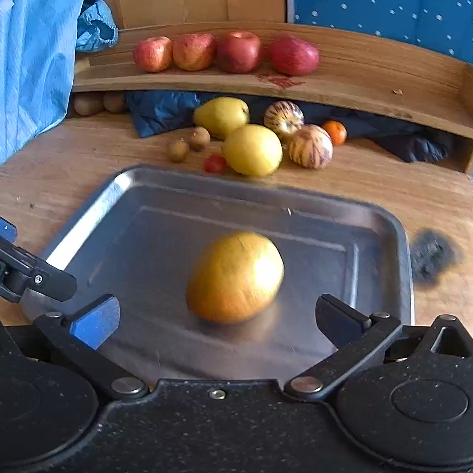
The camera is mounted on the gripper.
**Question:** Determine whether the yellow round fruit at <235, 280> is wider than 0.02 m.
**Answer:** Yes

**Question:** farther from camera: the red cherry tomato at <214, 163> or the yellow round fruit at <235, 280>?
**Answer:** The red cherry tomato

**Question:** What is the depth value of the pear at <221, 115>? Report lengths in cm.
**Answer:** 35.4 cm

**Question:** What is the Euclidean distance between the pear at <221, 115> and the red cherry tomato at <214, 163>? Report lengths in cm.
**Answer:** 7.2 cm

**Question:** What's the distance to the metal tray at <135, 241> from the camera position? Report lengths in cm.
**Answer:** 26.8 cm

